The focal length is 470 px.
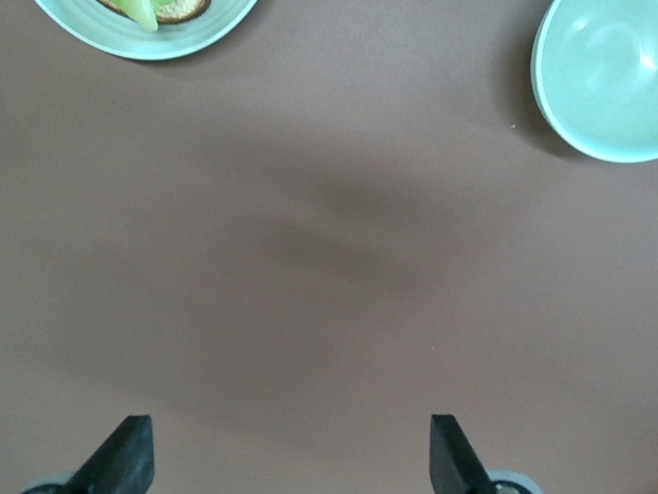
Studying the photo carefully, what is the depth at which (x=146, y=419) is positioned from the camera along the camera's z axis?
0.145 m

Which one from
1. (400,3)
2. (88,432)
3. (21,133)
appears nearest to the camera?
(400,3)

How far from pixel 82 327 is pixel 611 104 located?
0.480m

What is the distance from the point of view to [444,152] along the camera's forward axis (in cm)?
36.9

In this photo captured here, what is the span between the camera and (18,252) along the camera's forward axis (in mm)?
414

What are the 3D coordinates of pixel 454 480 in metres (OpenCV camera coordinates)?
(0.032, 0.060, 0.121)

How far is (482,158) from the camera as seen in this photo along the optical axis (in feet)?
1.212

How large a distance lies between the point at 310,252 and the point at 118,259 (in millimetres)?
170

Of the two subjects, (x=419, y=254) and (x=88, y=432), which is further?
(x=88, y=432)

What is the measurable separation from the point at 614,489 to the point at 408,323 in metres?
0.278

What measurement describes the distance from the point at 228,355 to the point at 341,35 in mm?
290

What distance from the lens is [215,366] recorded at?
440mm

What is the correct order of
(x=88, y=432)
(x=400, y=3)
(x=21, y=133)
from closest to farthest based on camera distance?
(x=400, y=3), (x=21, y=133), (x=88, y=432)

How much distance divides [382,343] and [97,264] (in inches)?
10.36

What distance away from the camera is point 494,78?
0.350 meters

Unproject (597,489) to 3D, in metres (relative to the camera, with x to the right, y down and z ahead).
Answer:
(0.267, 0.241, 0.467)

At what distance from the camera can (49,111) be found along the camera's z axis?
37.2cm

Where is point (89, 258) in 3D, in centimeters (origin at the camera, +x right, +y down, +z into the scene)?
(-21.2, 1.0, 41.2)

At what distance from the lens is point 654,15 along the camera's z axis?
31.5 cm

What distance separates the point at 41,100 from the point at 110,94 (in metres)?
0.057

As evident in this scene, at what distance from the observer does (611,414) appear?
0.438m

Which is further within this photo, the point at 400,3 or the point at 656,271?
the point at 656,271

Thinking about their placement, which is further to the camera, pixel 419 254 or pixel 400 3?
pixel 419 254
